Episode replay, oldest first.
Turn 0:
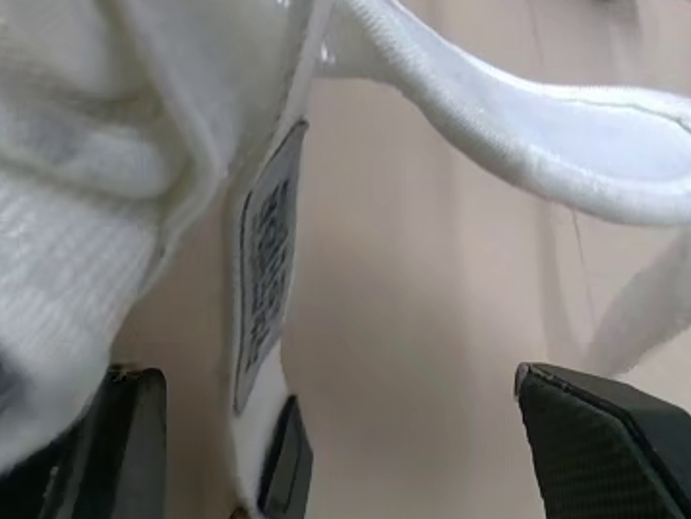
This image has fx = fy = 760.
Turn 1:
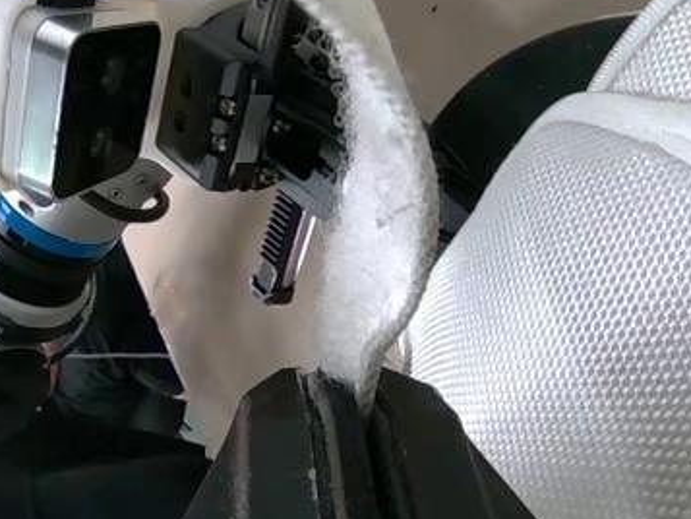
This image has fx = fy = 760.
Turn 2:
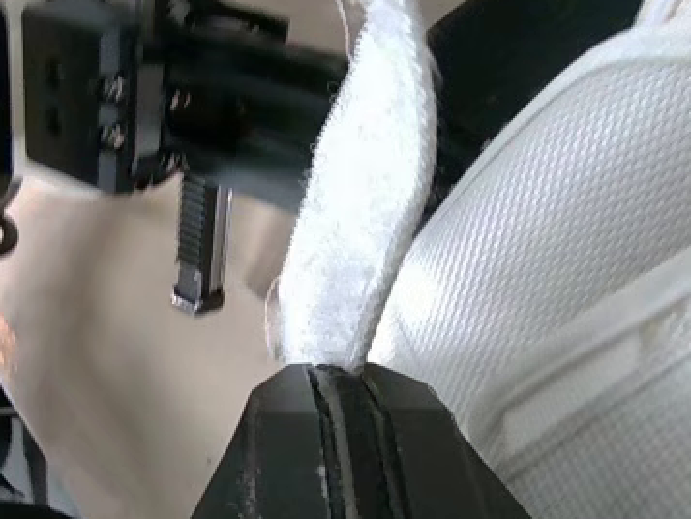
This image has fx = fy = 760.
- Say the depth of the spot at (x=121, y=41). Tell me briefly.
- Its depth is about 0.148 m.
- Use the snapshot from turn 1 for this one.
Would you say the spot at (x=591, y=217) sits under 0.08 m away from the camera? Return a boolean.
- false
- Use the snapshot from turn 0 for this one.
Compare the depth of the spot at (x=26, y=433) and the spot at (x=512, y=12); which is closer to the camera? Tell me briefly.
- The nearer one is the spot at (x=26, y=433).
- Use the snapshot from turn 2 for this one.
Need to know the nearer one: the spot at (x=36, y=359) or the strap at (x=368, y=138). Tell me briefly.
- the strap at (x=368, y=138)
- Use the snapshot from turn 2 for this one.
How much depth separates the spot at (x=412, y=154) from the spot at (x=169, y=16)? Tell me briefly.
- Roughly 0.077 m farther from the camera.
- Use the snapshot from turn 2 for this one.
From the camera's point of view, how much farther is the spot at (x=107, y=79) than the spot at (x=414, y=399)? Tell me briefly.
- Close to 0.076 m.
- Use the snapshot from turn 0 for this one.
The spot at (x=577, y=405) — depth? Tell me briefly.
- 0.087 m or so.
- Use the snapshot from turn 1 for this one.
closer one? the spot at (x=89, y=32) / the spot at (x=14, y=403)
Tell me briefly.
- The spot at (x=89, y=32) is closer.
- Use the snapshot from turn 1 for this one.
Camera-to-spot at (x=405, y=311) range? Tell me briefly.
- Looks like 0.080 m.
